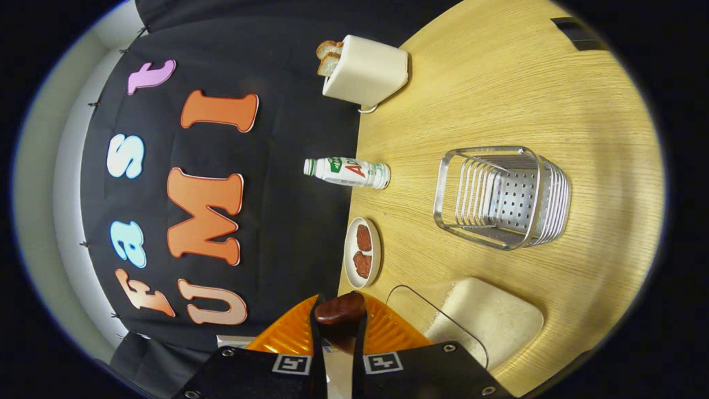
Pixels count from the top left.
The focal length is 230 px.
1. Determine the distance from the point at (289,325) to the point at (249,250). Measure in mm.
I'd say 731 mm.
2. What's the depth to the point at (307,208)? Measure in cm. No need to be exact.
It's 77 cm away.
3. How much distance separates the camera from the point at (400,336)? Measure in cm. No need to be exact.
I'd estimate 9 cm.
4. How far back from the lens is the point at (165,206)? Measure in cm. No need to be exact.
Roughly 58 cm from the viewpoint.
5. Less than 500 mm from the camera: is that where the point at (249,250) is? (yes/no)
no
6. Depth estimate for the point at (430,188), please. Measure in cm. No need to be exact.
Close to 34 cm.
